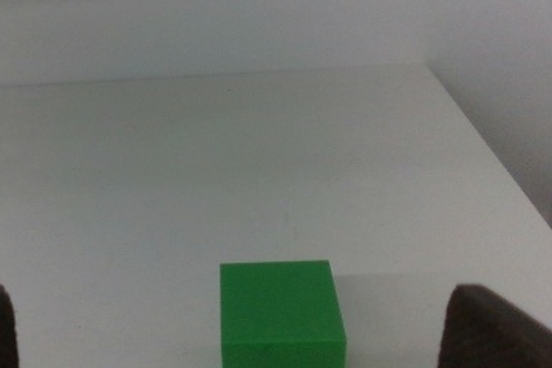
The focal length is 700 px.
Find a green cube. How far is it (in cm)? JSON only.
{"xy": [280, 313], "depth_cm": 29.8}
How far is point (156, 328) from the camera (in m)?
0.38
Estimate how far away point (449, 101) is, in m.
0.59
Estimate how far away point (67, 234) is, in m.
0.45
